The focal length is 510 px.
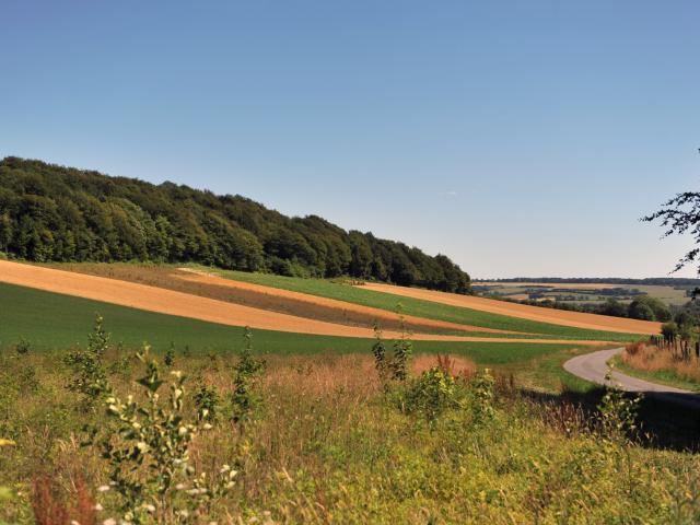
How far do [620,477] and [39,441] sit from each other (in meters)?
8.67

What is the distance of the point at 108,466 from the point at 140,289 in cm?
5497

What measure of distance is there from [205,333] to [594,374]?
26954 millimetres

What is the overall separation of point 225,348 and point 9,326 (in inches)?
574

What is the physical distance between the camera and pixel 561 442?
8984 millimetres

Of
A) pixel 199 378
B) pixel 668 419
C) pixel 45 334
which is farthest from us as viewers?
pixel 45 334

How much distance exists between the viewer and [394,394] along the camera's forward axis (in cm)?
1301

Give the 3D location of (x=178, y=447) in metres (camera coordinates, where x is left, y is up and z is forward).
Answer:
(1.34, -1.45, 3.99)

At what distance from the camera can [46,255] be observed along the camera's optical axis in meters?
70.4

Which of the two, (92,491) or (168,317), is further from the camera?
(168,317)

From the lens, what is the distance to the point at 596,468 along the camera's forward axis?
682cm

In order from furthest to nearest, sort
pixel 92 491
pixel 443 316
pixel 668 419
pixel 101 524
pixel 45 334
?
pixel 443 316
pixel 45 334
pixel 668 419
pixel 92 491
pixel 101 524

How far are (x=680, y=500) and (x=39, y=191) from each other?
296 ft

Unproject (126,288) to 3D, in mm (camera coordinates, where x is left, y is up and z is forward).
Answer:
(25099, -2884, 57188)

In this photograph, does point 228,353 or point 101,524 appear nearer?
point 101,524

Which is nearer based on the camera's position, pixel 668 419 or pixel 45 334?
pixel 668 419

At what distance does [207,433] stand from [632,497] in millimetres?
6181

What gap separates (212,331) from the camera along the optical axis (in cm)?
4019

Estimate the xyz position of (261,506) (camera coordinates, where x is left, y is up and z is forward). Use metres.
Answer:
(1.04, -2.88, 6.00)

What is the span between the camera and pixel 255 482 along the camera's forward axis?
6.52 m

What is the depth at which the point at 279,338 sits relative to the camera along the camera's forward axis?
38.8 meters

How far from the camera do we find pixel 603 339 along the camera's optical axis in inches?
2450

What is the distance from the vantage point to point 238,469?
6.63m
